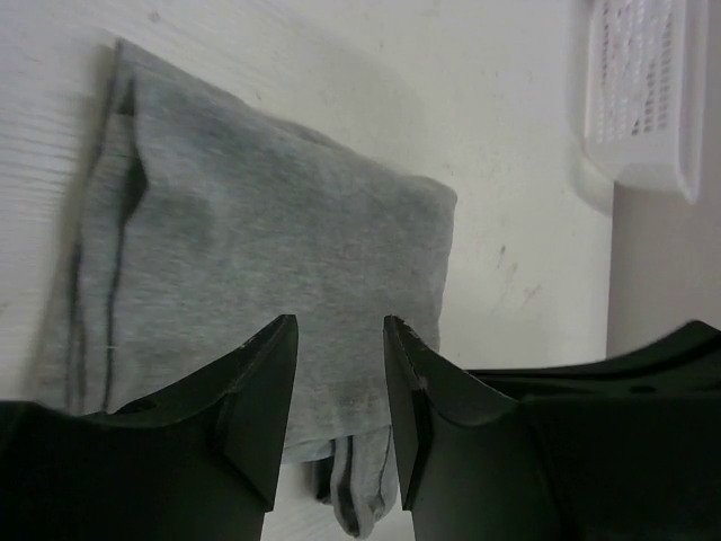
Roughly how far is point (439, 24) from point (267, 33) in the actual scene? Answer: 16.5 centimetres
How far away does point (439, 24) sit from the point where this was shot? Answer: 32.5 centimetres
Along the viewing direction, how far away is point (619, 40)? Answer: 54.5 centimetres
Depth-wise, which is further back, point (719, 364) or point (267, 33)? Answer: point (267, 33)
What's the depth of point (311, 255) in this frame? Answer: 24.2 centimetres
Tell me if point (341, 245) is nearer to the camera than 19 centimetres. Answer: no
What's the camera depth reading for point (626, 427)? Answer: 3.2 centimetres
